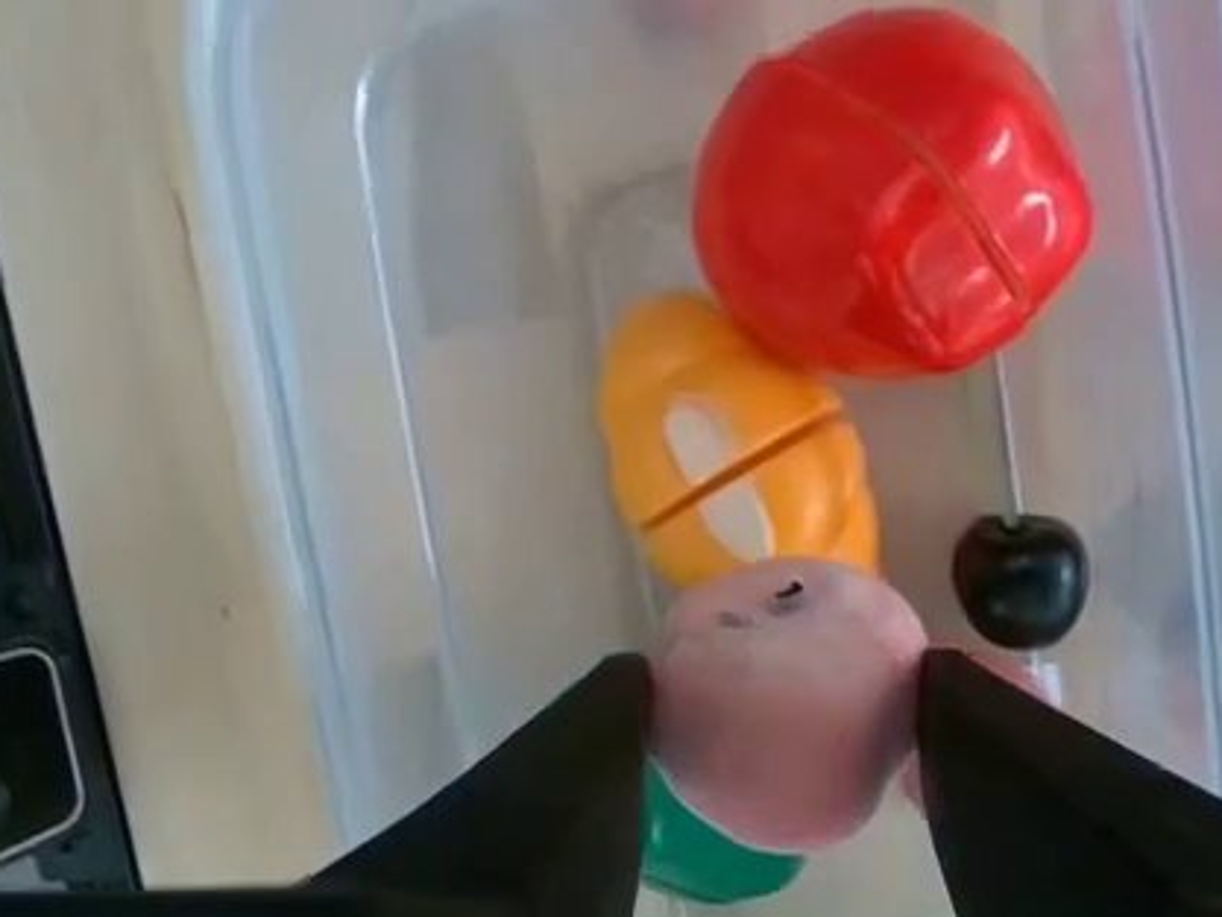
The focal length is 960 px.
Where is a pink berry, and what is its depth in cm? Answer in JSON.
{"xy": [775, 704], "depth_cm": 10.0}
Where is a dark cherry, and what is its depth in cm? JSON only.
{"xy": [1015, 575], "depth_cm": 17.6}
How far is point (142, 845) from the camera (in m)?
0.23
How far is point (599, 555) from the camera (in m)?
0.21
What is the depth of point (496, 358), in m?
0.21
